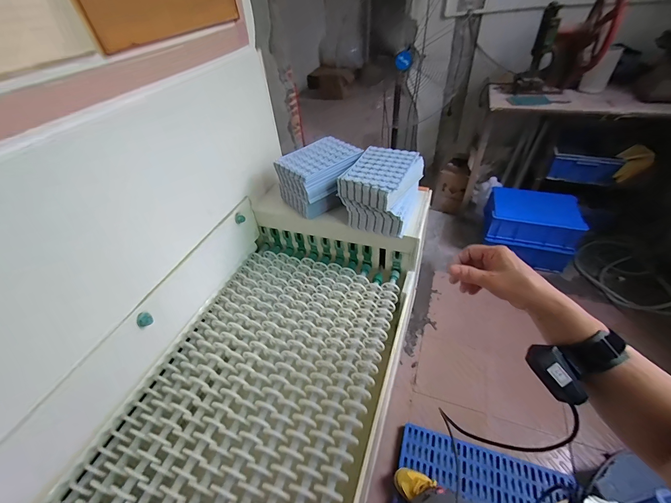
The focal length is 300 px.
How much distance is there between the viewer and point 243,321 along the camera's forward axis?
2.096ft

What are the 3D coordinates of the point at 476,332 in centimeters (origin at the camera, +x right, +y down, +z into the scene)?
(73.9, 42.7, 158.5)

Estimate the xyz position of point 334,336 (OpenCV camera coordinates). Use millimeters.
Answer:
(-1, 167, 594)

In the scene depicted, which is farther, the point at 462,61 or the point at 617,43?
the point at 462,61

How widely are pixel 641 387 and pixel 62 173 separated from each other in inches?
33.30

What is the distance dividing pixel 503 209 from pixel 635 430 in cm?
162.6

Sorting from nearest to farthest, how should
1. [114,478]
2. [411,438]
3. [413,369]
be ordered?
[114,478], [411,438], [413,369]

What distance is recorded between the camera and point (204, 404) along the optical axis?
51.6 cm

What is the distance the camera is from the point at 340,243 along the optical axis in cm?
72.3

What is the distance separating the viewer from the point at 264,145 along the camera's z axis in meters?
0.776

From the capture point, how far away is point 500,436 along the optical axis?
1.201 m

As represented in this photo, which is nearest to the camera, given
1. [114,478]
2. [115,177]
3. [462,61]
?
[114,478]

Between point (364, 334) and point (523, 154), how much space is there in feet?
7.291

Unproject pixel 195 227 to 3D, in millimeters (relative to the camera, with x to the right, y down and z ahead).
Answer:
(-336, -58, 727)

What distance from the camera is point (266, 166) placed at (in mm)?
796

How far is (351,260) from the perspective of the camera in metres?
0.744

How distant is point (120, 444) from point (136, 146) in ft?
1.763

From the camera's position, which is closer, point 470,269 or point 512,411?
point 470,269

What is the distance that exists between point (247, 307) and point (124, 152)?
1.288 feet

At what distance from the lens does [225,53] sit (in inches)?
24.78

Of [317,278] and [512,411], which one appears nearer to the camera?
[317,278]

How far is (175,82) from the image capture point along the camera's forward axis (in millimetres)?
620

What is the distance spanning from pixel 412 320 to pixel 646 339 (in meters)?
1.238
